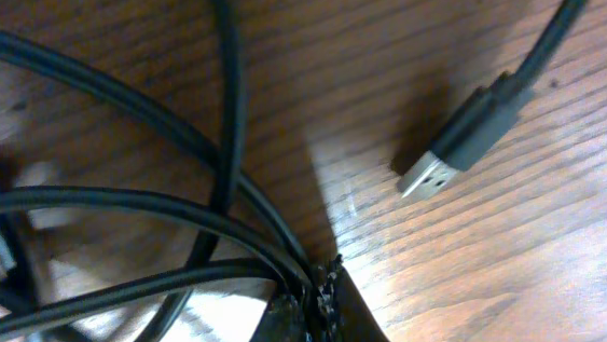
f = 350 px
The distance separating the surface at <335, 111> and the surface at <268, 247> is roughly 35 mm.
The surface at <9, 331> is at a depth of 75 mm.
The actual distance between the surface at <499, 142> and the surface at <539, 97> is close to 15 mm.
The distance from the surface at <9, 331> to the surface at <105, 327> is 19 mm.
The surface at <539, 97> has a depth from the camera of 92 mm.
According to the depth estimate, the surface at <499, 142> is 95 mm from the camera.
